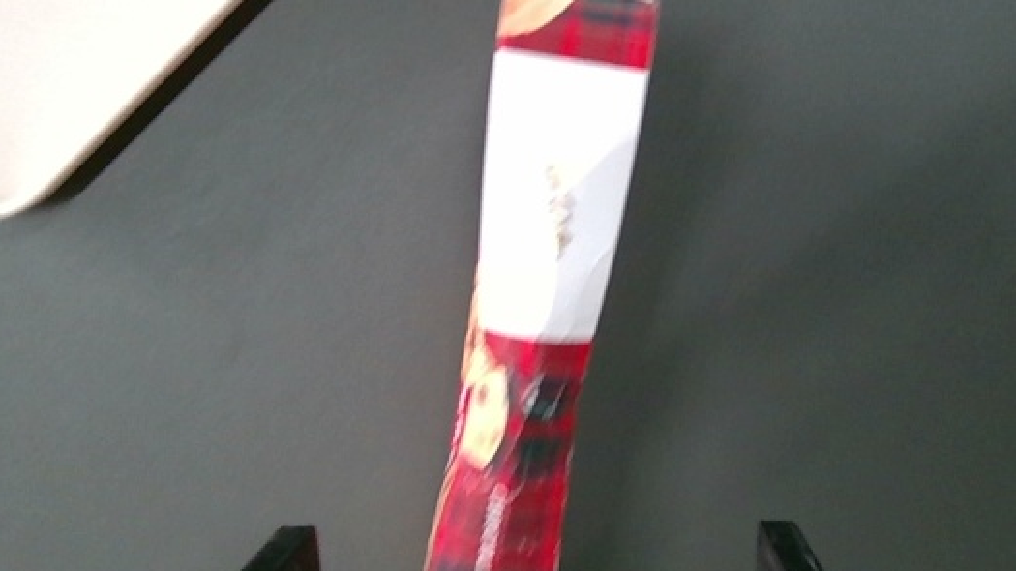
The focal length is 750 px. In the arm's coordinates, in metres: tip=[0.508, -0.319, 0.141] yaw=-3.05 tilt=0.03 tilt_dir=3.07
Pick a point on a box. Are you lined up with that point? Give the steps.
Box: at (531, 391)
Spot straight below the gripper: (536, 461)
Error right in the image: about 0.000 m
Error up in the image: about 0.019 m
Image right, in the arm's axes = (cos(yaw), sin(yaw)) = (cos(-3.05), sin(-3.05)) = (-0.996, -0.091)
Image up, in the arm's axes = (-sin(yaw), cos(yaw)) = (0.091, -0.996)
Move = error right * image right + error up * image up = 0.000 * (-0.996, -0.091) + 0.019 * (0.091, -0.996) = (0.002, -0.019) m
Goal = tip + move = (0.508, -0.319) + (0.002, -0.019) = (0.510, -0.338) m
Distance to move = sqrt(0.002^2 + (-0.019)^2) = 0.019 m
Lined up (within 0.02 m)? 0.019 < 0.02, so yes
